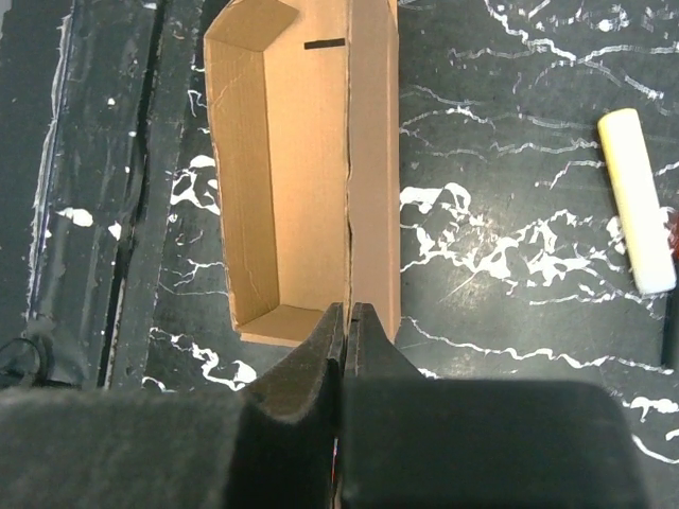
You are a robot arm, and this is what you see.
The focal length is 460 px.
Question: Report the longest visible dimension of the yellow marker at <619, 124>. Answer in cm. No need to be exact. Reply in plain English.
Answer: End to end, the yellow marker at <619, 124> spans about 12 cm.

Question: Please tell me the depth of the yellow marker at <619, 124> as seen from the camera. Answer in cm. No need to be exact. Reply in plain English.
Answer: Looking through the camera, the yellow marker at <619, 124> is about 29 cm away.

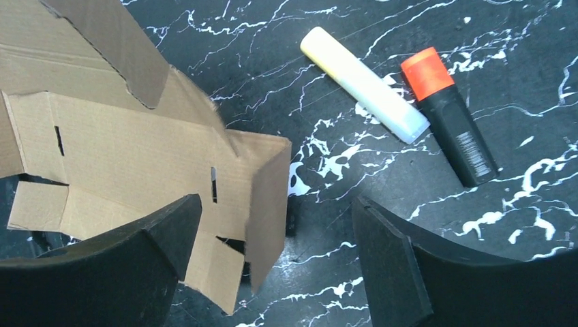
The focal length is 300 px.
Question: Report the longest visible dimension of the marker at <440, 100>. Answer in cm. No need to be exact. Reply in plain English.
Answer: End to end, the marker at <440, 100> spans about 10 cm.

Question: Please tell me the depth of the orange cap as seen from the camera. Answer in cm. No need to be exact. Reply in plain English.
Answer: Looking through the camera, the orange cap is about 22 cm away.

